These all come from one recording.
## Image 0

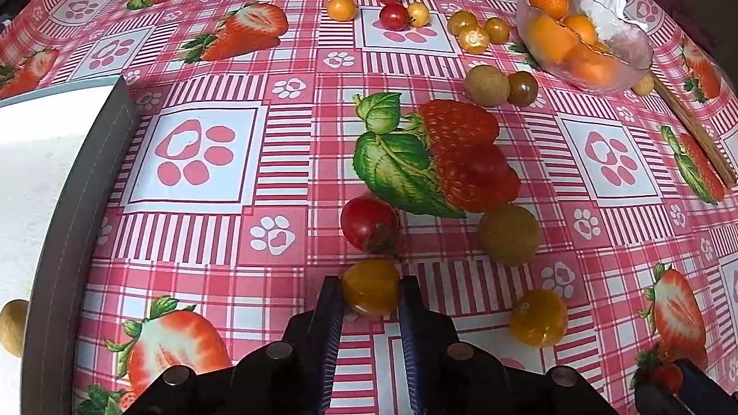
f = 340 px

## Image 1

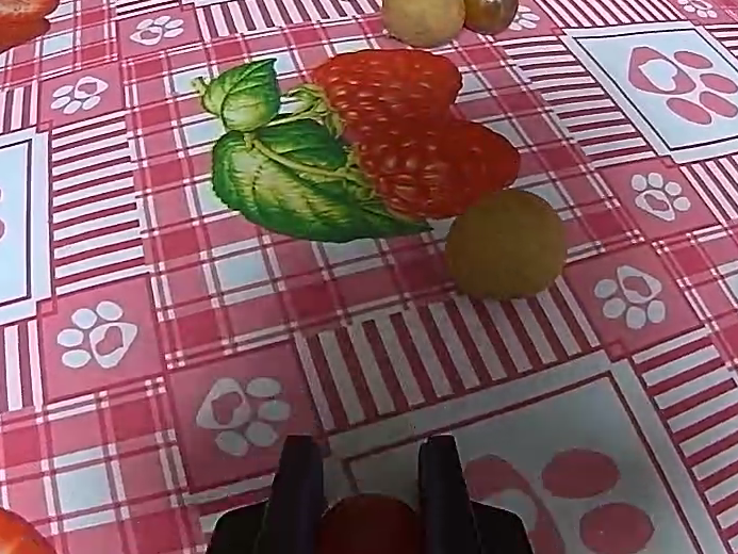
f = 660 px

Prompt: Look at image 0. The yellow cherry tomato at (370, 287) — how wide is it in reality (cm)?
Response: 1.9

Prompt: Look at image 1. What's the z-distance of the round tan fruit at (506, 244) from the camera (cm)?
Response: 14.3

